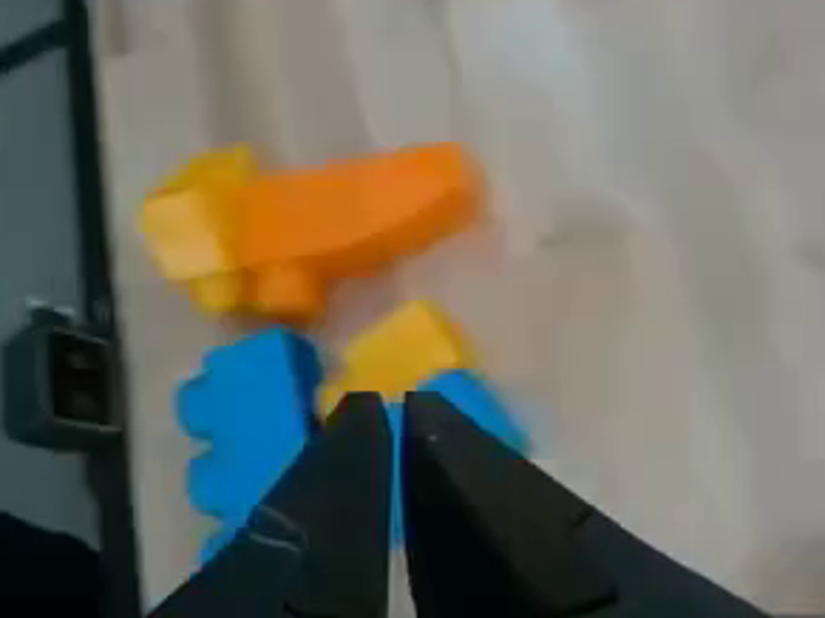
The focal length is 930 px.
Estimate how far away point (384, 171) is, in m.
0.360
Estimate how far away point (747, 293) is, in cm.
31.4
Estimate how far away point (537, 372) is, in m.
0.340
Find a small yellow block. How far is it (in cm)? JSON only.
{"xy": [412, 347], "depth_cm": 33.2}
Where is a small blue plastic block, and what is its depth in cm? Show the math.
Position in the image: (248, 398)
Edge pixels: (187, 490), (303, 339)
Size in the image = √((303 - 187)² + (490 - 339)²) = 190 px
True size ≈ 7.4 cm
Depth = focal length · true size / size in the image = 930 · 7.4 / 190 = 36.2 cm
